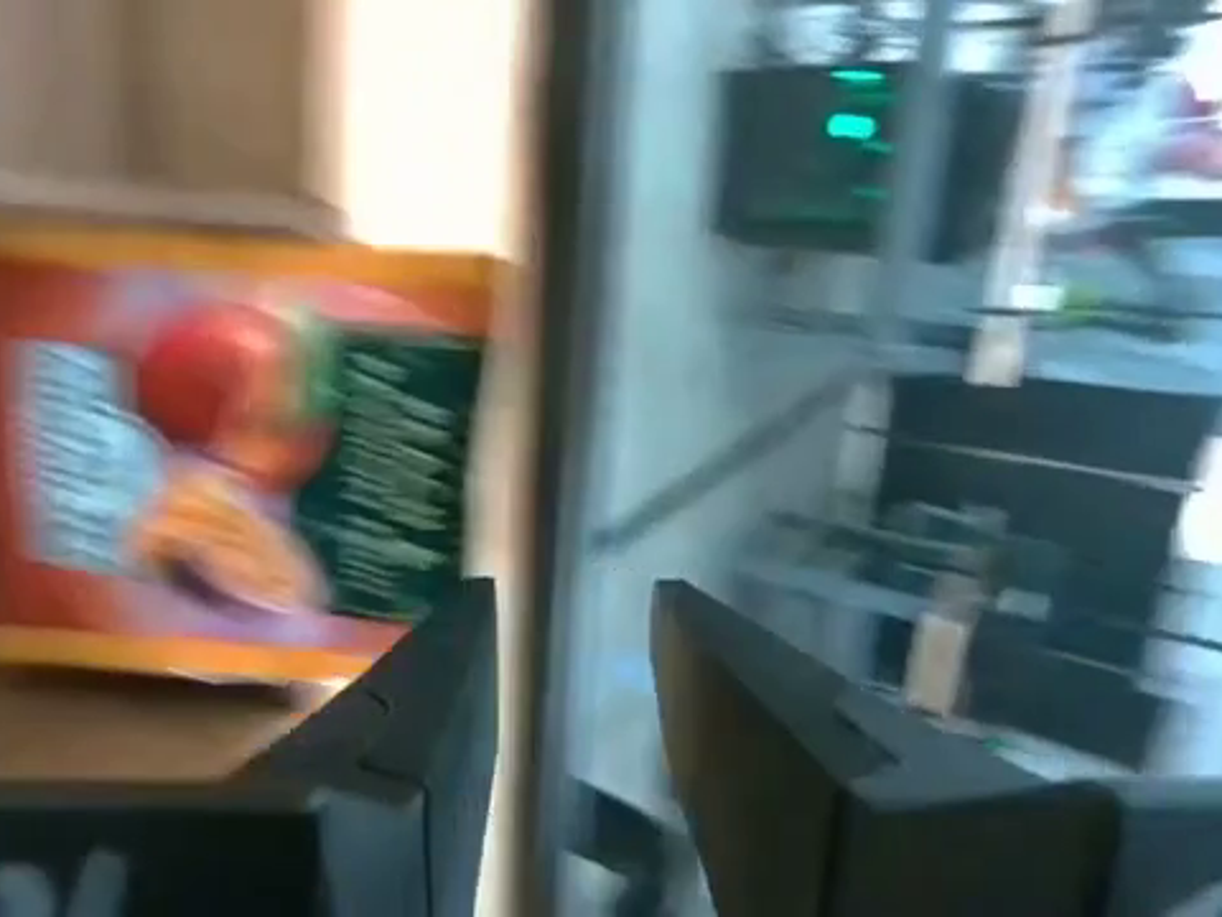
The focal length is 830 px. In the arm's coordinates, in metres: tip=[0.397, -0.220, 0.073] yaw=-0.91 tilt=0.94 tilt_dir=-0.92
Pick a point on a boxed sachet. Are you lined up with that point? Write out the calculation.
Boxed sachet: at (227, 459)
Where the gripper would land if it went straight down: (395, 537)
Gap right in the picture ≈ -0.013 m
Gap up in the picture ≈ 0.011 m
Picture right, in the arm's axes = (cos(yaw), sin(yaw)) = (cos(-0.91), sin(-0.91)) = (0.614, -0.790)
Picture up, in the arm's axes = (-sin(yaw), cos(yaw)) = (0.790, 0.614)
Move = gap right × picture right + gap up × picture up = -0.013 × (0.614, -0.790) + 0.011 × (0.790, 0.614) = (0.001, 0.017) m
Goal = tip + move = (0.397, -0.220) + (0.001, 0.017) = (0.398, -0.203) m
Distance to move = √(0.001² + 0.017²) = 0.017 m
Lined up (within 0.02 m)? 0.017 < 0.02, so yes
